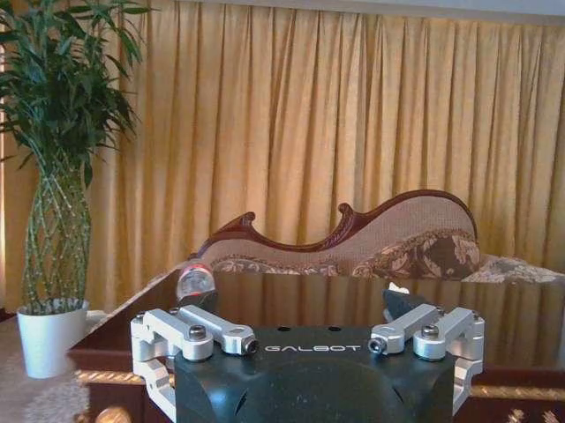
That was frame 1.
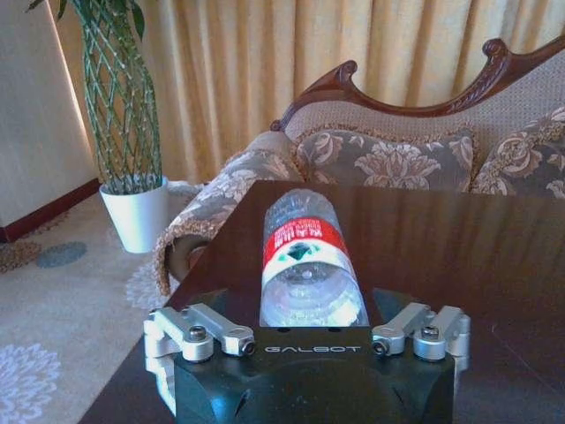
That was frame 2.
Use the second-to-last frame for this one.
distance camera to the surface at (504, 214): 2.61 m.
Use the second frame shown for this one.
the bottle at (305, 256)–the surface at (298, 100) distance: 1.45 m.
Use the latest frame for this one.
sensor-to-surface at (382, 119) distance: 1.46 m.
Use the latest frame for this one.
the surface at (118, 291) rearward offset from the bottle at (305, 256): 1.33 m.
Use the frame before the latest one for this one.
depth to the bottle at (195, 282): 0.58 m.
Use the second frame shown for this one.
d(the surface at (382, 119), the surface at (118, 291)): 1.37 m.
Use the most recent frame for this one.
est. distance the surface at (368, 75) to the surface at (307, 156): 0.89 m.
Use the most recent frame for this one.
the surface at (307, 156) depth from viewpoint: 1.35 m.
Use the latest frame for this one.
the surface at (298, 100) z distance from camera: 1.56 m.
